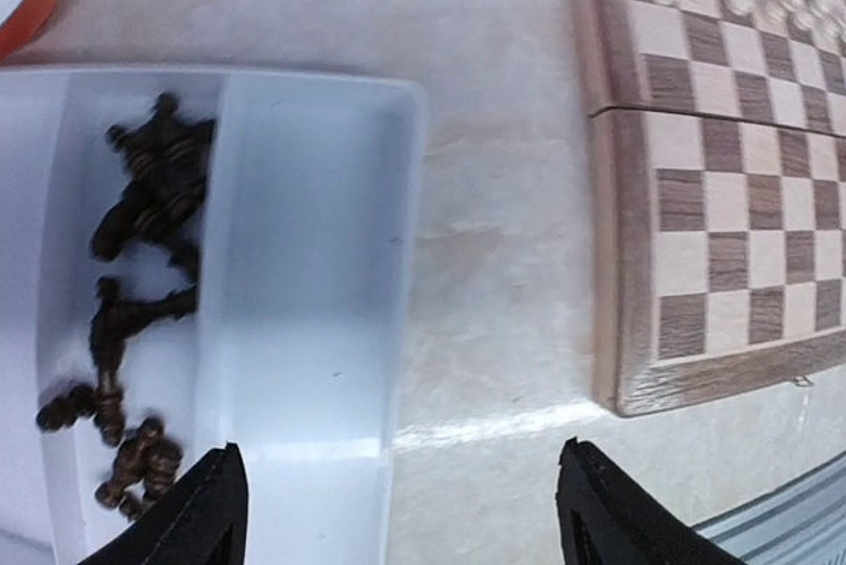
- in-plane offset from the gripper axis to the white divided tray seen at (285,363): Left 50 millimeters, down 63 millimeters.
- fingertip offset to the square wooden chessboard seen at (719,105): Right 167 millimeters, up 48 millimeters, forward 158 millimeters.
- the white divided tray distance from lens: 215 millimeters.
